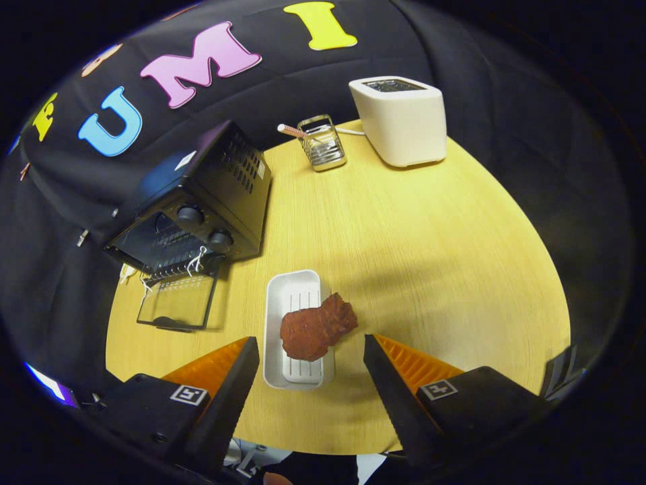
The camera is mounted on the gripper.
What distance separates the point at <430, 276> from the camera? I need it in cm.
about 25.7cm

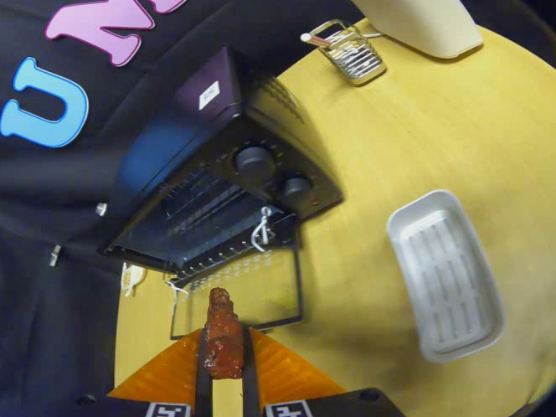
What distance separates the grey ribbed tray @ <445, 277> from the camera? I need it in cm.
about 21.7cm

